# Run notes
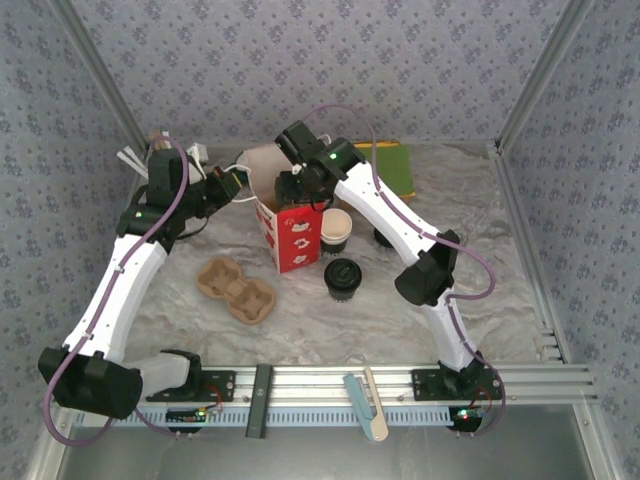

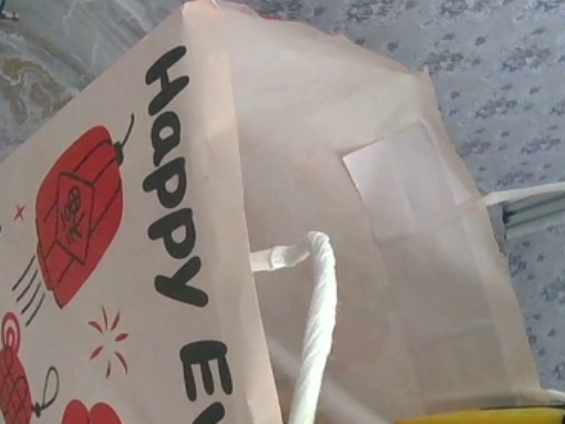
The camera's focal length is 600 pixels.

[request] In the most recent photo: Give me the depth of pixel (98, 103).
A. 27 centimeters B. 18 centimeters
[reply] B
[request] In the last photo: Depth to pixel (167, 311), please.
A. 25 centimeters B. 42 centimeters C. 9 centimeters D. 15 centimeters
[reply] D
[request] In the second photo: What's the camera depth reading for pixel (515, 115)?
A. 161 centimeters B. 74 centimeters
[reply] B
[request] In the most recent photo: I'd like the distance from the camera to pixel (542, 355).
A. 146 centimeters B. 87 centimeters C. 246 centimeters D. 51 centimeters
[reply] B
